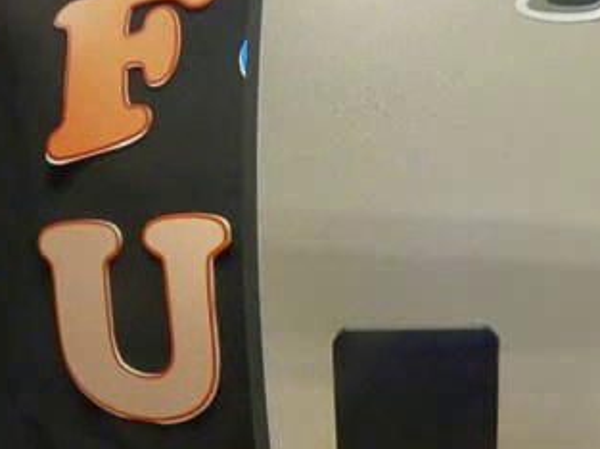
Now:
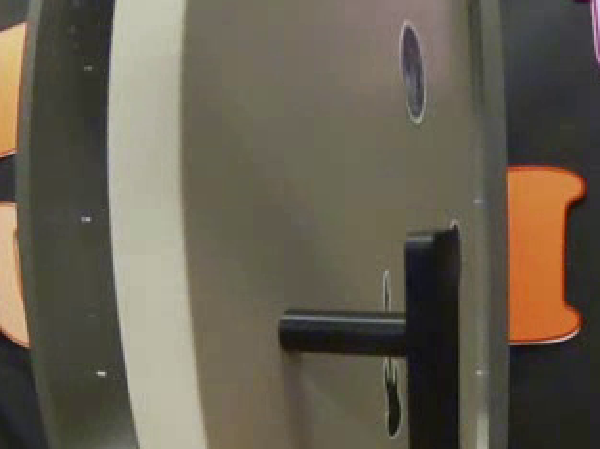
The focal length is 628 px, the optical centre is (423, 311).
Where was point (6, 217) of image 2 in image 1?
[94, 238]
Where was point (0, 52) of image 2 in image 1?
[88, 23]
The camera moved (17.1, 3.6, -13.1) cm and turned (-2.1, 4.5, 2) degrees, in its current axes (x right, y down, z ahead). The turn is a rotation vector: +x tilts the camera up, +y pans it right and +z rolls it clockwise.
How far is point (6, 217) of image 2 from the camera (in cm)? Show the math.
In image 1: (94, 238)
Lens distortion: too large to triangulate
Depth ~ 91.3 cm
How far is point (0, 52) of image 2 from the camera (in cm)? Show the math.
In image 1: (88, 23)
Lens distortion: too large to triangulate
Depth ~ 88.0 cm
